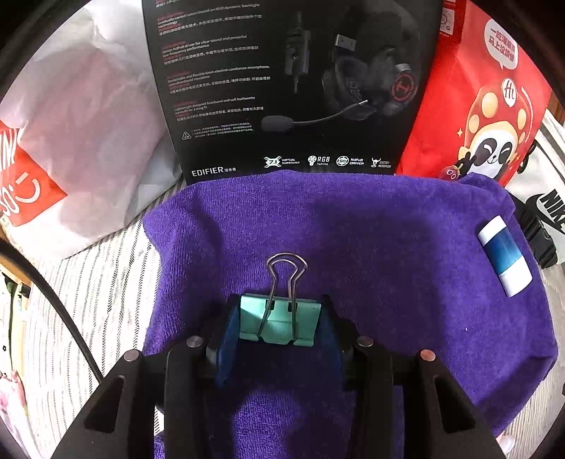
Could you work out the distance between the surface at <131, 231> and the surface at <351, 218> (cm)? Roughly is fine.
18 centimetres.
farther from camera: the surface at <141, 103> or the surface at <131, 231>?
The surface at <131, 231>.
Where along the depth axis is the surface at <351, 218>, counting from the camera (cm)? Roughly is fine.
15 centimetres.
